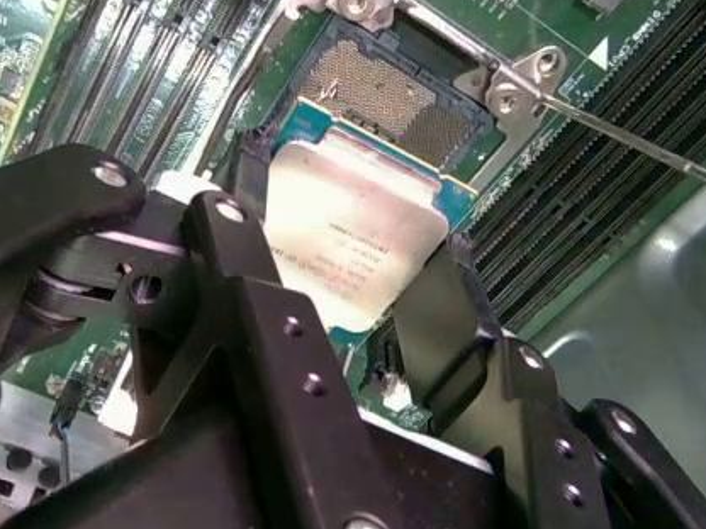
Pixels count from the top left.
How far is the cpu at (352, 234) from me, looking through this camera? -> ~149mm
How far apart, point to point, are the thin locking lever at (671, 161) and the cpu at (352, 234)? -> ~65mm
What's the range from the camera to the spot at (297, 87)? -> ~171mm
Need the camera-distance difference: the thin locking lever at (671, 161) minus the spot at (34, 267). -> ~48mm
